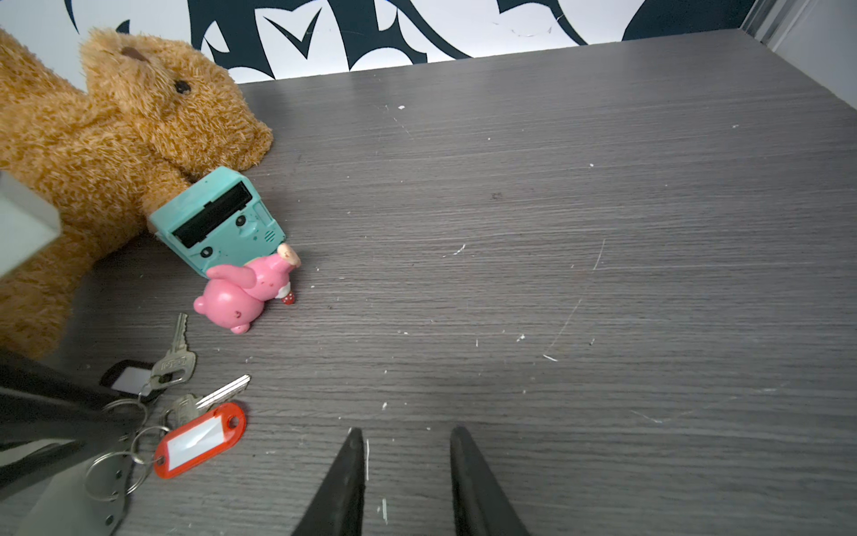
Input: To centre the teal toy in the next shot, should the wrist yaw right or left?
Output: Left
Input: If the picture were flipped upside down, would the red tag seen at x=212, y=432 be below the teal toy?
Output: No
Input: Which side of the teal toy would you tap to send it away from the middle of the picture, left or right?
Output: Right
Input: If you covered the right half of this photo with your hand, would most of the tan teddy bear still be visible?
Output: Yes
